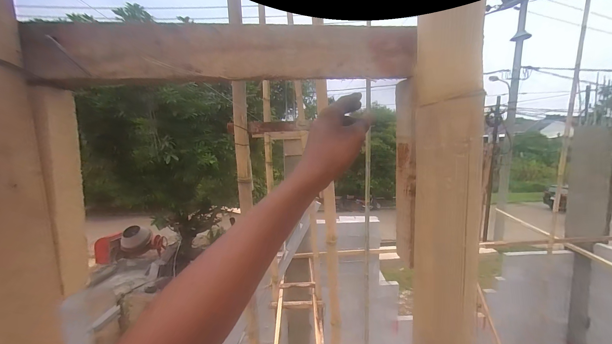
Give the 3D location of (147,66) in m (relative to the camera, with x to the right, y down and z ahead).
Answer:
(-0.171, -0.114, 0.278)

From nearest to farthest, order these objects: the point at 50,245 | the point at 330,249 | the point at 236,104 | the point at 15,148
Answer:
1. the point at 15,148
2. the point at 50,245
3. the point at 236,104
4. the point at 330,249

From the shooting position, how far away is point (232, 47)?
0.28m

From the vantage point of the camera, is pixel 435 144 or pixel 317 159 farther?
pixel 317 159

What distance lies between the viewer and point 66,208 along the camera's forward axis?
0.29 meters

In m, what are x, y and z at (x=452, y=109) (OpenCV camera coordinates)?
(0.143, -0.061, 0.252)

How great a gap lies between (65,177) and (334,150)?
0.992ft

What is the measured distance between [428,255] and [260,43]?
0.968ft

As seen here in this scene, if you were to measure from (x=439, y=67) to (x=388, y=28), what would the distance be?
0.09 metres

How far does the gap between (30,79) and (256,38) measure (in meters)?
0.23

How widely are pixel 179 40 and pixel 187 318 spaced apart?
0.27 metres

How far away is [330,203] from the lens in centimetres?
157.7

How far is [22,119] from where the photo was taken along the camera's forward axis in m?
0.25

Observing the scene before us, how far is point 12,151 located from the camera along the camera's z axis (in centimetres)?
24.1

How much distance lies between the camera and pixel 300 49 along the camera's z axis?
290 millimetres

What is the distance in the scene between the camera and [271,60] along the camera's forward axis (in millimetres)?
290

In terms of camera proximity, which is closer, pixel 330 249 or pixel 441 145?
pixel 441 145

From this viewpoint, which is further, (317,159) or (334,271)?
(334,271)

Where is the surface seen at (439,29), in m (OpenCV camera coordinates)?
(0.131, -0.140, 0.255)

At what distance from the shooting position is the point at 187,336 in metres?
0.22

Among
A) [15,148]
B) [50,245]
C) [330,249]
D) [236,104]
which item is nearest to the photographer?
[15,148]

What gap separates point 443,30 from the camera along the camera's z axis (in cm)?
25.1

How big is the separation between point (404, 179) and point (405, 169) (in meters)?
0.01
